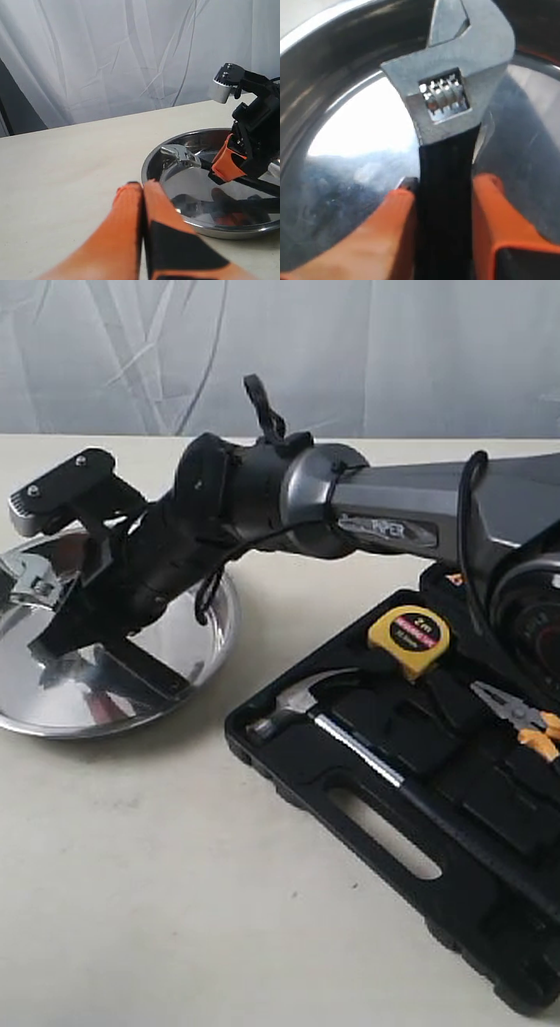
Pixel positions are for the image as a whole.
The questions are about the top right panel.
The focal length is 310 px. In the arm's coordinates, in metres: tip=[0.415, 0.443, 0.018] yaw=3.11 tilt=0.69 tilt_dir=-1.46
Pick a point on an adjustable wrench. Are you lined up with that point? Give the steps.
Adjustable wrench: pixel (454, 73)
Where the gripper would land if it went straight down: (445, 198)
Offset right in the image ~ 0.006 m
Offset up in the image ~ 0.034 m
Image right, in the arm's axes = (cos(yaw), sin(yaw)) = (cos(3.11), sin(3.11)) = (-1.000, 0.032)
Image up, in the arm's axes = (-sin(yaw), cos(yaw)) = (-0.032, -1.000)
Move = offset right * image right + offset up * image up = 0.006 * (-1.000, 0.032) + 0.034 * (-0.032, -1.000) = (-0.007, -0.034) m
New position = tip + move = (0.415, 0.443) + (-0.007, -0.034) = (0.408, 0.409) m
Distance to move = sqrt((-0.007)**2 + (-0.034)**2) = 0.035 m
Lined up (within 0.02 m)? 0.035 >= 0.02, so no
